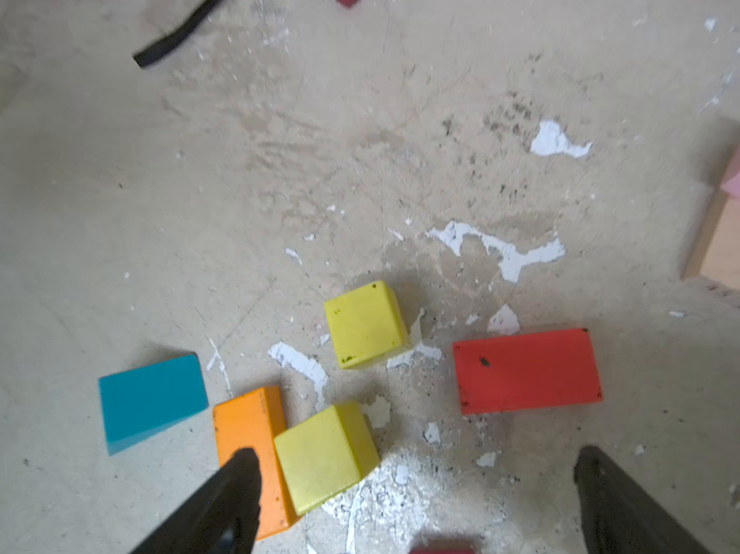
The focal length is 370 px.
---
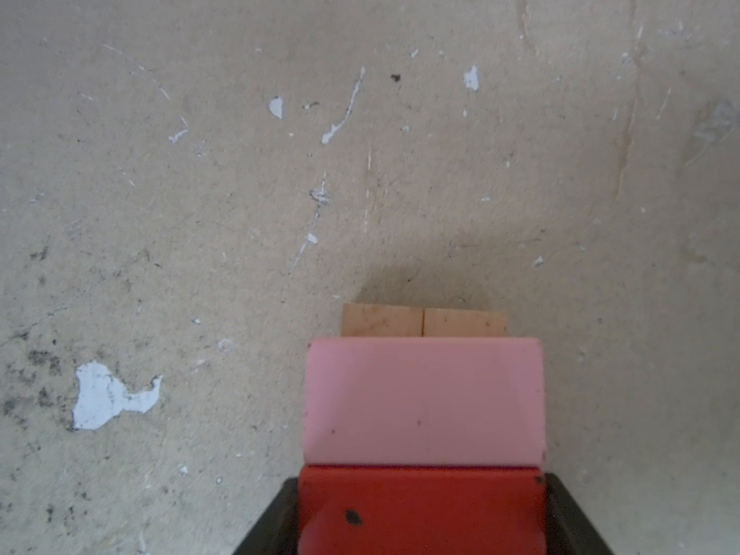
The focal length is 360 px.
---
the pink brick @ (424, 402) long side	6.0 cm
